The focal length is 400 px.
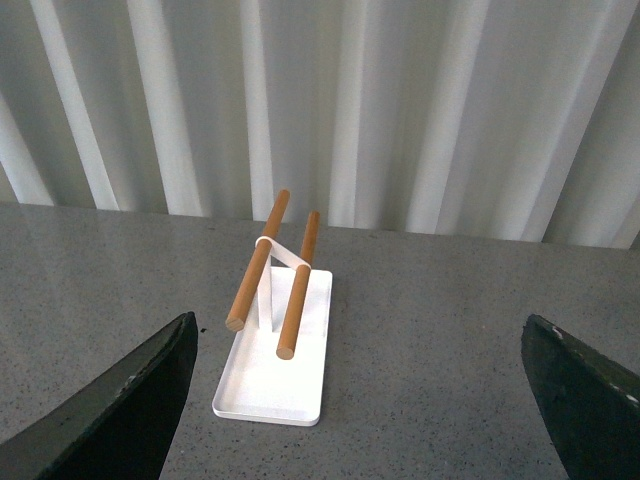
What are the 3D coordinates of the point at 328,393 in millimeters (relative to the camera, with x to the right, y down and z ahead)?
(9, 154, 415)

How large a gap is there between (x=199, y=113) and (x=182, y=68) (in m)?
0.071

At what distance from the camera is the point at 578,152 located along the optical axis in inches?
25.27

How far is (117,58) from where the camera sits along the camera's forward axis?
2.014 ft

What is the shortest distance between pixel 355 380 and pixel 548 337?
1.197ft

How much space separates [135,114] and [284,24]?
0.979 feet

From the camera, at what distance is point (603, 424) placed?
7.4 cm

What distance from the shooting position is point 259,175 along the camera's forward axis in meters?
0.672

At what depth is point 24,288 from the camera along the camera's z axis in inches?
21.35

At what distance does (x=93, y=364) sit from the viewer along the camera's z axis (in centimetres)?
43.5

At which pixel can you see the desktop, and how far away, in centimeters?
(430, 351), 47.4 centimeters

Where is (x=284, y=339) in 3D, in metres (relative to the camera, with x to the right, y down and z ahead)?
(-0.029, 0.076, 0.323)

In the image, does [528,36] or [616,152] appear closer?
[528,36]

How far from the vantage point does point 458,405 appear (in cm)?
40.9

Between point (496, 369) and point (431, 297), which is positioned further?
point (431, 297)

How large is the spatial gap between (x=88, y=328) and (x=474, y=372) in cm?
45.9

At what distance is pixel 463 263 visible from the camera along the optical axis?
2.111 feet
